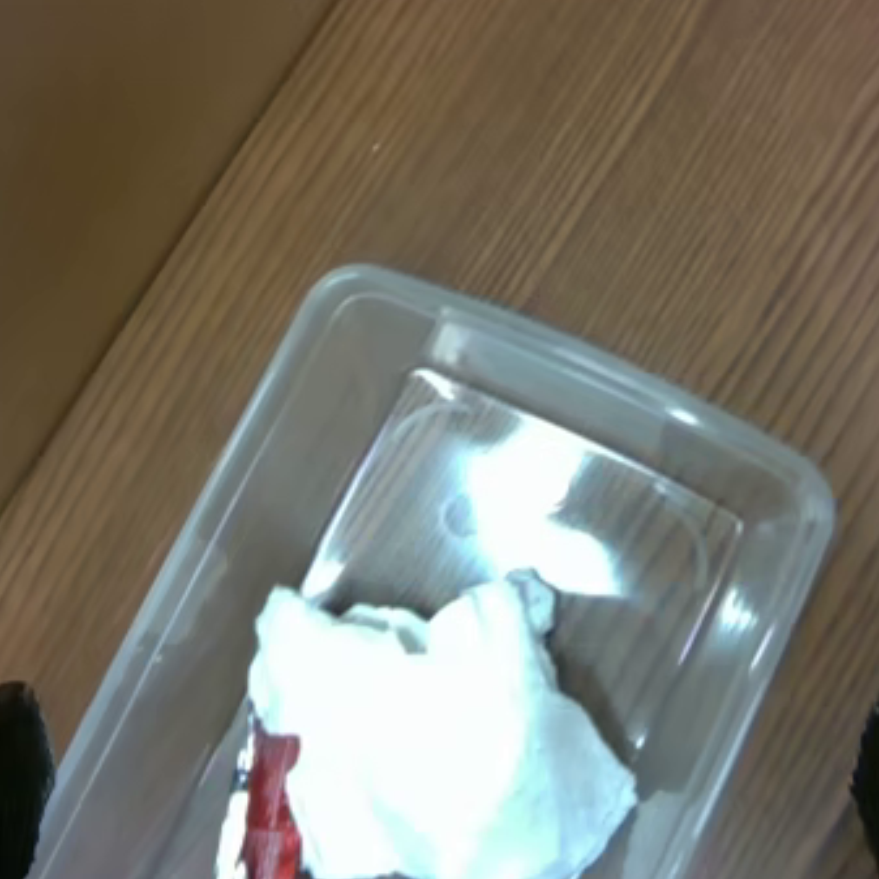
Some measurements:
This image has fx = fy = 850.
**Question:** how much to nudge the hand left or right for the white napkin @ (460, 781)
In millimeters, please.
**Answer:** right: 3 mm

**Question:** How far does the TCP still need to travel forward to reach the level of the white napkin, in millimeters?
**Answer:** 158 mm

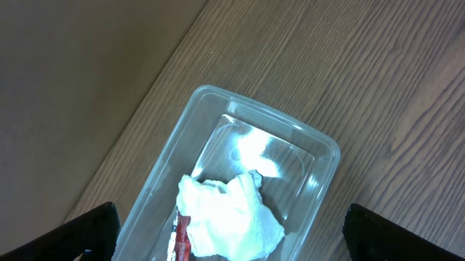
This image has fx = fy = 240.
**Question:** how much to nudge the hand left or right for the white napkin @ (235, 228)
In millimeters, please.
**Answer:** right: 5 mm

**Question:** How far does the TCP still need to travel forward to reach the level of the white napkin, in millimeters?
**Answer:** 158 mm

